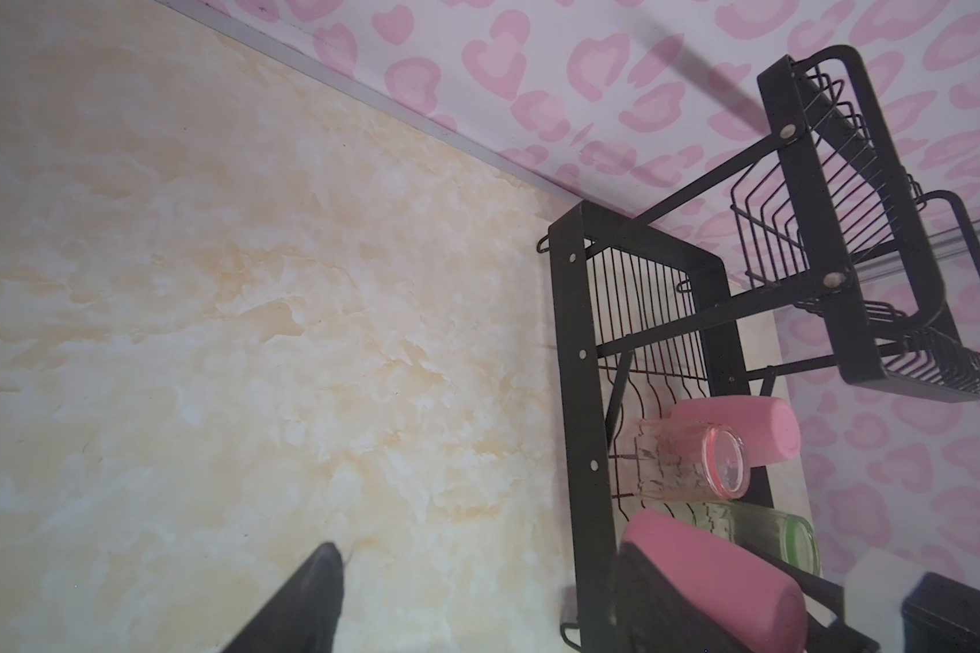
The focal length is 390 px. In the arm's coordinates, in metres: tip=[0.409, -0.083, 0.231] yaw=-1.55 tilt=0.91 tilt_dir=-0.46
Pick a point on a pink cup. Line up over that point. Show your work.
Pink cup: at (759, 418)
Where the gripper would land: (309, 511)
Gap right in the image ≈ 0.399 m
Gap up in the image ≈ 0.071 m
Image right, in the arm's axes = (cos(yaw), sin(yaw)) = (cos(-1.55), sin(-1.55)) = (0.021, -1.000)
Image up, in the arm's axes = (-sin(yaw), cos(yaw)) = (1.000, 0.021)
Move = gap right × image right + gap up × image up = 0.399 × (0.021, -1.000) + 0.071 × (1.000, 0.021) = (0.079, -0.398) m
Goal = tip + move = (0.409, -0.083) + (0.079, -0.398) = (0.488, -0.481) m
Length of the move = √(0.079² + (-0.398)²) = 0.406 m
Lined up before the move (within 0.02 m)? 0.406 ≥ 0.02, so no
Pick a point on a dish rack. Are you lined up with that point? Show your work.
Dish rack: at (828, 202)
Where the gripper would land: (309, 511)
Gap right in the image ≈ 0.223 m
Gap up in the image ≈ 0.160 m
Image right, in the arm's axes = (cos(yaw), sin(yaw)) = (cos(-1.55), sin(-1.55)) = (0.021, -1.000)
Image up, in the arm's axes = (-sin(yaw), cos(yaw)) = (1.000, 0.021)
Move = gap right × image right + gap up × image up = 0.223 × (0.021, -1.000) + 0.160 × (1.000, 0.021) = (0.165, -0.220) m
Goal = tip + move = (0.409, -0.083) + (0.165, -0.220) = (0.574, -0.303) m
Length of the move = √(0.165² + (-0.220)²) = 0.275 m
Lined up (within 0.02 m)? 0.275 ≥ 0.02, so no
